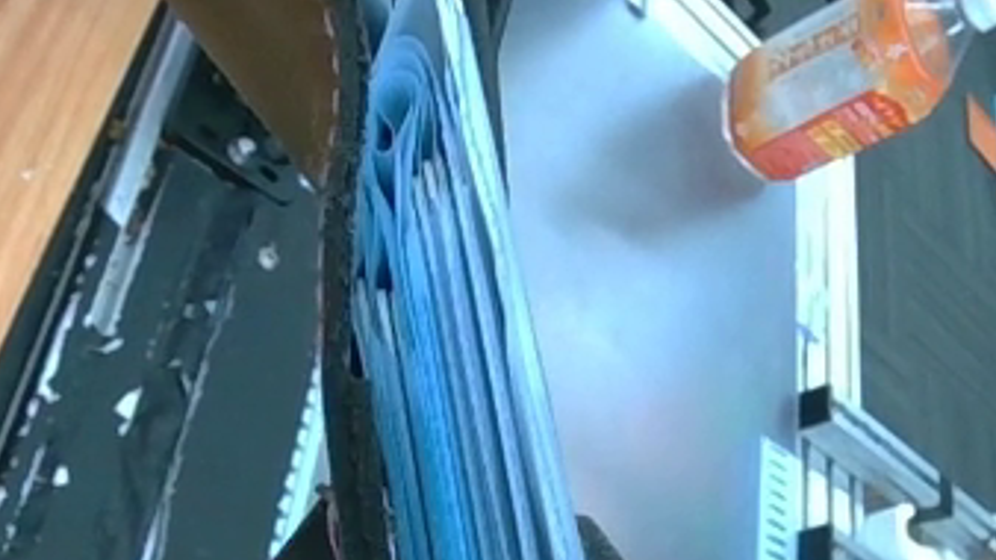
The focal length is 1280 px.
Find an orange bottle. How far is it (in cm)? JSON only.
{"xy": [847, 78], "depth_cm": 87.9}
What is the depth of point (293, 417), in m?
0.571
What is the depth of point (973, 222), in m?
3.842
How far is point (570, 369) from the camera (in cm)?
72.9
